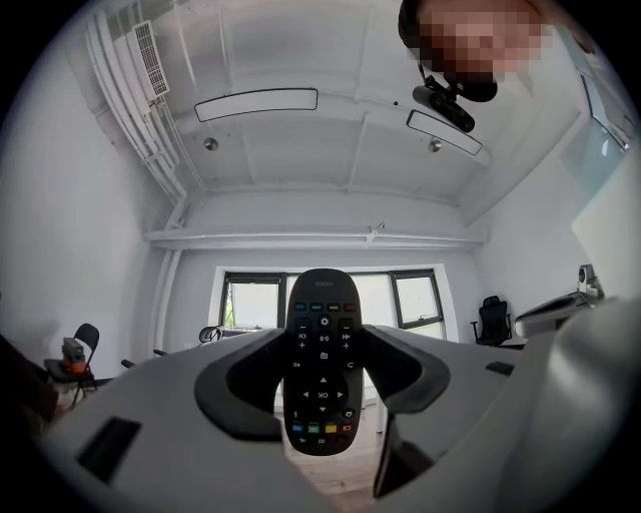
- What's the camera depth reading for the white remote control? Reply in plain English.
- I can't tell, because I don't see any white remote control.
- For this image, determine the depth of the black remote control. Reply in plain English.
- In this image, the depth of the black remote control is roughly 9cm.
